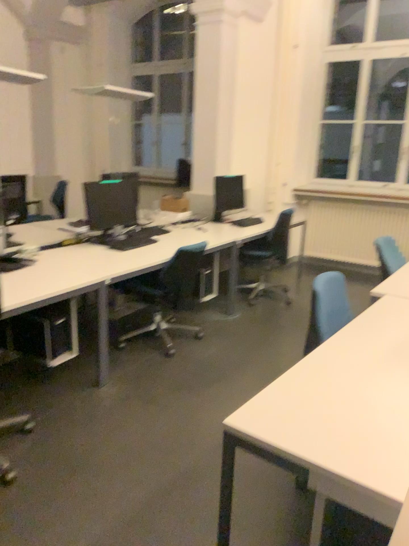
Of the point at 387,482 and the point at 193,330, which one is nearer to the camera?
the point at 387,482

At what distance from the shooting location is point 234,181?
495cm

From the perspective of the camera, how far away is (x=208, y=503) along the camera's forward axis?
6.52ft

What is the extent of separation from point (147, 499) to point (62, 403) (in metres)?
0.95

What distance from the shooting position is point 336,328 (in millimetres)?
2092

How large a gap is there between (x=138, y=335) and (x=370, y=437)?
252 cm

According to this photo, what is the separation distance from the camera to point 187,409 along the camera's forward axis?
2.68m

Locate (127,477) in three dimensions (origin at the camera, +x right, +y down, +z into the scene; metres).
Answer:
(-0.35, 0.98, 2.12)

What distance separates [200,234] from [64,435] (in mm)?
2112

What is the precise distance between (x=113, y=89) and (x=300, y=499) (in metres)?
3.18

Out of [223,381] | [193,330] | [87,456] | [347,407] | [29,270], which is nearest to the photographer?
[347,407]

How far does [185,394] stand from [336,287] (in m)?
1.26

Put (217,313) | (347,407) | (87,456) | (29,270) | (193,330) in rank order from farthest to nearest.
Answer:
(217,313), (193,330), (29,270), (87,456), (347,407)

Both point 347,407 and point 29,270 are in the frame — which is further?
point 29,270

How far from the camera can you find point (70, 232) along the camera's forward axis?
4004 millimetres

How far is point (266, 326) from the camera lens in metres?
3.98

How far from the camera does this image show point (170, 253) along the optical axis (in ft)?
10.6

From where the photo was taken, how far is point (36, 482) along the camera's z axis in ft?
6.79

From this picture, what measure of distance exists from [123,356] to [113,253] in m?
0.75

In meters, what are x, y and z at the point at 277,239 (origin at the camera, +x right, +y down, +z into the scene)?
(0.72, -0.28, 4.47)

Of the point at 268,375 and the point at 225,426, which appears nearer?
the point at 225,426

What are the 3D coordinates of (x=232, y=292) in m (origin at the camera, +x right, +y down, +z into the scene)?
(0.30, 0.26, 4.72)

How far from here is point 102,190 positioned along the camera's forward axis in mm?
3619
